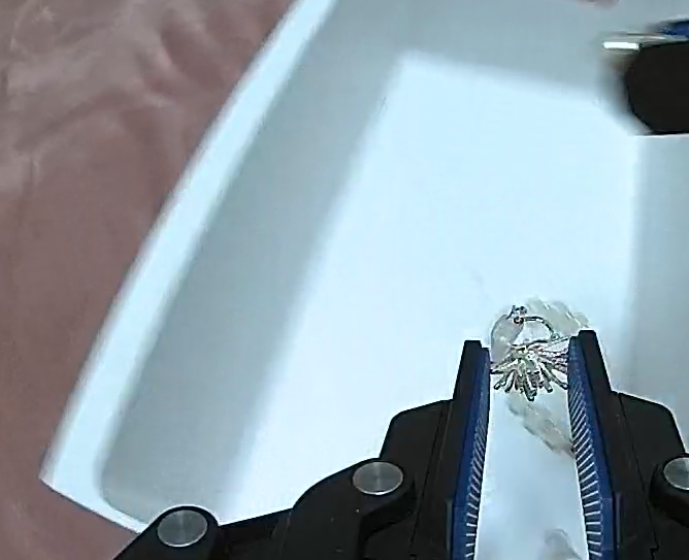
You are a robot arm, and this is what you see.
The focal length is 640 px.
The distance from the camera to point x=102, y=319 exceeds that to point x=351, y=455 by 0.040m.
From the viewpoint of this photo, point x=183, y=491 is 0.205m away.
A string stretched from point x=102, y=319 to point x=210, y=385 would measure 0.101m.
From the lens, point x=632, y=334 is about 0.252m away.
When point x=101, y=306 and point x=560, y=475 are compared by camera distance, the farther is point x=101, y=306.
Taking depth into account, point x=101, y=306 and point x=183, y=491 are 0.120m apart.
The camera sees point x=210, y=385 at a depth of 0.217m.
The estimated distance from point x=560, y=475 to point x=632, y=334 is 0.070m.
